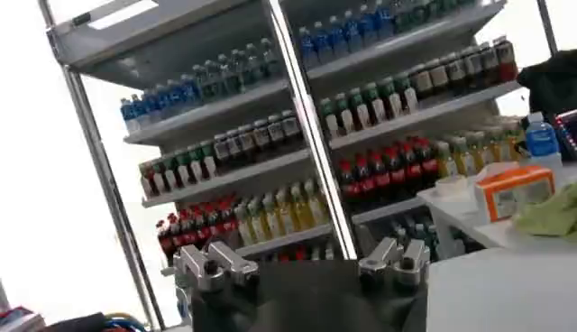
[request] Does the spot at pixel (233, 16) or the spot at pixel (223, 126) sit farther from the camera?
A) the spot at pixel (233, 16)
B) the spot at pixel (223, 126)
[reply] B) the spot at pixel (223, 126)
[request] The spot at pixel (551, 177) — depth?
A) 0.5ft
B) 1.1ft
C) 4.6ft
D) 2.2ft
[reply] D) 2.2ft
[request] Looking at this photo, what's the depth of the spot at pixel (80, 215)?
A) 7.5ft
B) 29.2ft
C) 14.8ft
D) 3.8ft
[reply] A) 7.5ft
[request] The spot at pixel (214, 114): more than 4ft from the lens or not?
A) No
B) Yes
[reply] B) Yes
